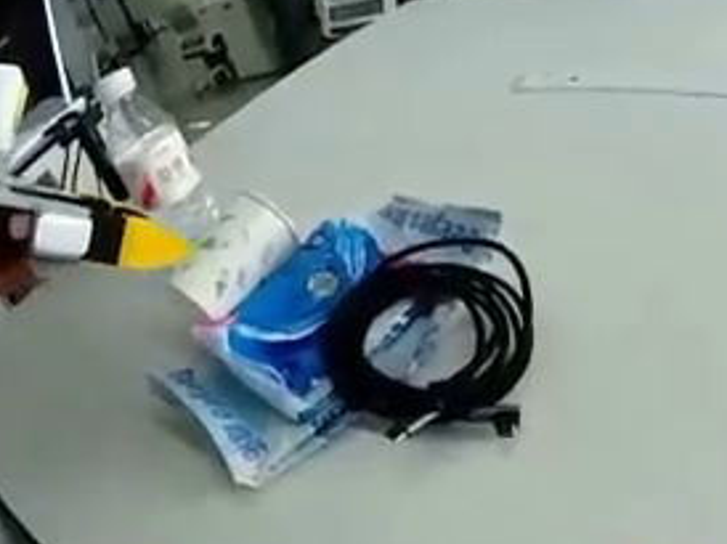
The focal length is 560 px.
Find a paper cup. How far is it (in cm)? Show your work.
Location: (256, 237)
Edges: (189, 300), (279, 210)
Apparent size = sqrt((279 - 189)^2 + (300 - 210)^2) = 127 px
True size: about 8.2 cm
Distance from the camera = focal length * true size / apparent size = 560 * 8.2 / 127 = 36.2 cm
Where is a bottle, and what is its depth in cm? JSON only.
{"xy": [144, 139], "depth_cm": 37.5}
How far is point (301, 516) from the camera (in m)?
0.244
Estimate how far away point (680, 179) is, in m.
0.352
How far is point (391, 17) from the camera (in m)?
1.017
